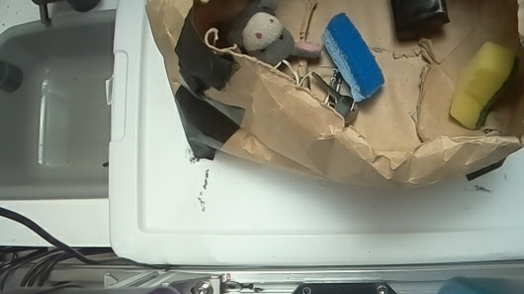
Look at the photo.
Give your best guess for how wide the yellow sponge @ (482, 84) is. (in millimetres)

35

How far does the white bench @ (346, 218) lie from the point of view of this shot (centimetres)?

27.9

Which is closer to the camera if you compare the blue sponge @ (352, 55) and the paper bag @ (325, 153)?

paper bag

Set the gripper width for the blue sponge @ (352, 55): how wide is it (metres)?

0.031

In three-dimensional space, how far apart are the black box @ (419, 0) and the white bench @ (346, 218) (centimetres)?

18.8

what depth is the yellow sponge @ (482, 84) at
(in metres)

0.240

